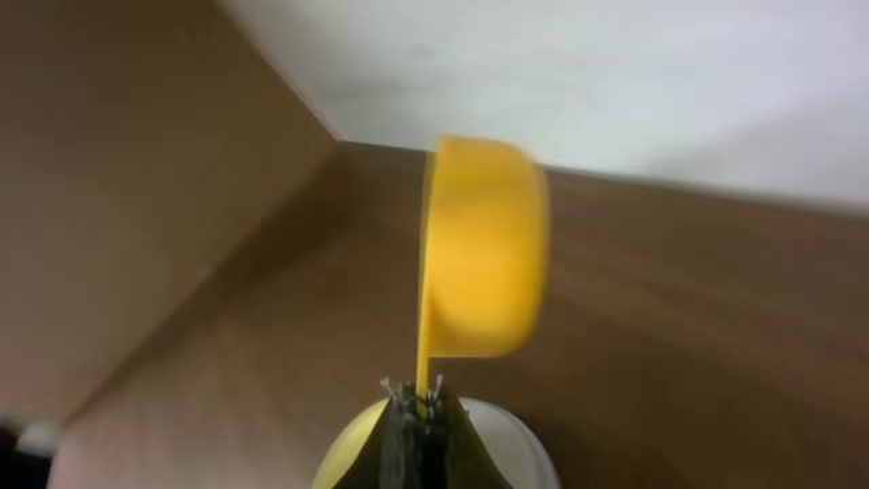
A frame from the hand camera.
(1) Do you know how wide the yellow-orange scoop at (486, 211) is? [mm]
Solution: 29 mm
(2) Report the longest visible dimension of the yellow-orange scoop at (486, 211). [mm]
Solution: 56 mm
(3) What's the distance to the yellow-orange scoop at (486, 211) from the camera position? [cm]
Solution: 10 cm
